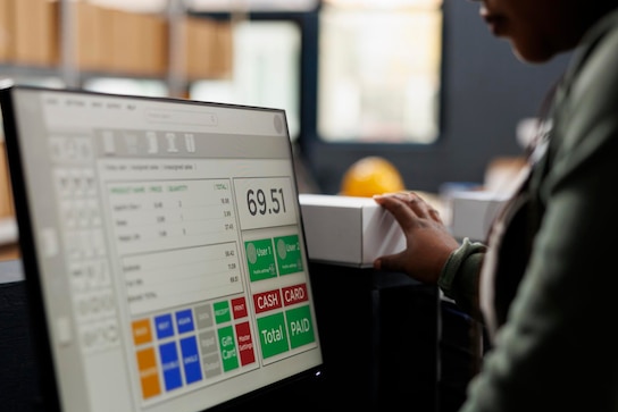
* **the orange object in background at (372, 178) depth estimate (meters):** 4.322
